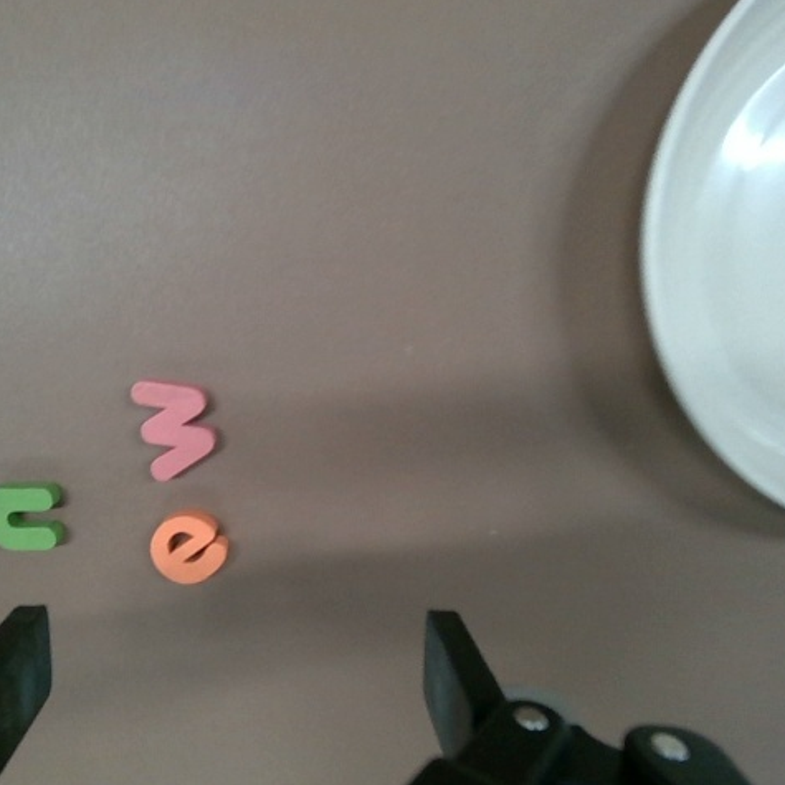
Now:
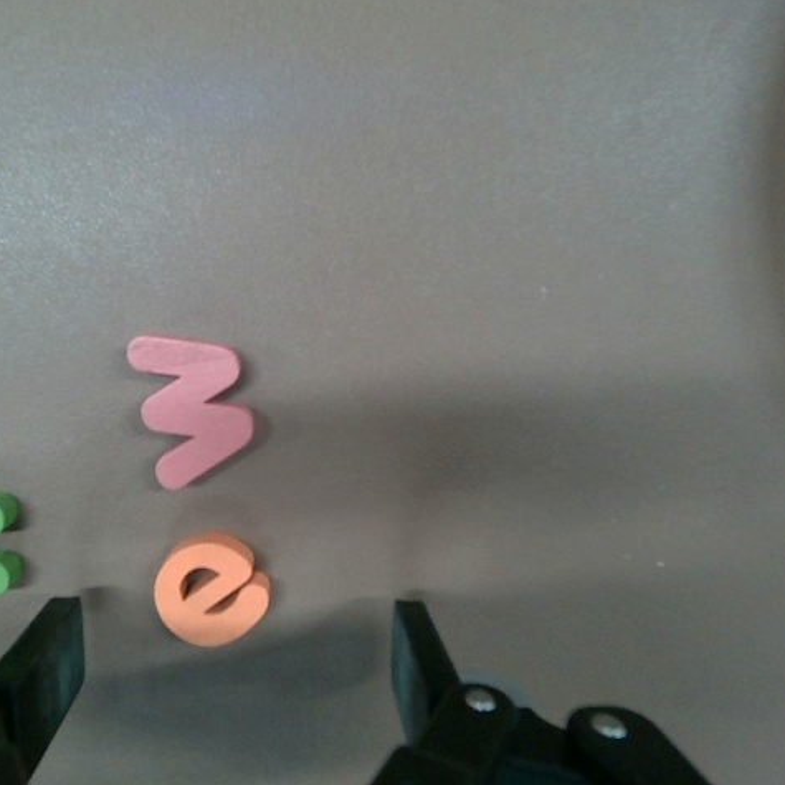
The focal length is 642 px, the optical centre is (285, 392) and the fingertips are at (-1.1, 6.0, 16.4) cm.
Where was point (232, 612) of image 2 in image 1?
[202, 561]
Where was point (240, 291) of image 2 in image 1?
[205, 350]
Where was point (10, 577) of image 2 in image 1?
[56, 538]
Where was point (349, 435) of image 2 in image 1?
[279, 444]
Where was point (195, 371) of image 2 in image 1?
[176, 404]
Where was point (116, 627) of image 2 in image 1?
[127, 570]
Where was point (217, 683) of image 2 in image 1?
[193, 608]
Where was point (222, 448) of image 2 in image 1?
[194, 454]
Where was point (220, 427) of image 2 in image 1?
[193, 440]
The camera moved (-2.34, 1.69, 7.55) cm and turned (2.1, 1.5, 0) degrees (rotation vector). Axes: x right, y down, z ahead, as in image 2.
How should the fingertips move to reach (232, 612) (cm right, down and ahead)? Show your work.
Same point in image 1: (202, 561)
Lens distortion: small
Without the rotation = (202, 561) rotated by (-2.1, -1.5, 0) degrees = (184, 587)
Parallax in x = 184 − 232 = -48 px
Pixels from centre = 184 − 285 = -101 px
Depth = (focal length × move right − pixels from centre × move ahead) / parallax = (642 × (-2.34) − (-101) × 7.55) / (-48) = (-1502.28 − (-762.55)) / (-48) = -739.73 / (-48) = 15.4 cm
Right of the camera = (x − centre x) × depth / focal length = (232 − 285) × 15.4 / 642 = -1.3 cm
Down from the camera = (y − centre y) × depth / focal length = (612 − 392) × 15.4 / 642 = 5.3 cm
From the fingertips = (right, down, depth) − fingertips = (-1.3, 5.3, 15.4) − (-1.1, 6.0, 16.4) = (-0.2, -0.7, -1.0) cm
Is that point where the fingertips would close? yes
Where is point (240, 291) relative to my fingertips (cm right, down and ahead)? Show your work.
Same point in image 1: (205, 350)
Lens distortion: small
Without the rotation = (205, 350) rotated by (-2.1, -1.5, 0) degrees = (188, 373)
Parallax in y = 373 − 291 = 82 px
Pixels from centre = 373 − 392 = -19 px
Depth = (focal length × move down − pixels from centre × move ahead) / parallax = (642 × 1.69 − (-19) × 7.55) / 82 = (1084.98 − (-143.45)) / 82 = 1228.43 / 82 = 15.0 cm
Right of the camera = (x − centre x) × depth / focal length = (240 − 285) × 15.0 / 642 = -1.1 cm
Down from the camera = (y − centre y) × depth / focal length = (291 − 392) × 15.0 / 642 = -2.4 cm
From the fingertips = (right, down, depth) − fingertips = (-1.1, -2.4, 15.0) − (-1.1, 6.0, 16.4) = (0.0, -8.4, -1.4) cm
Is that point where the fingertips would close? no
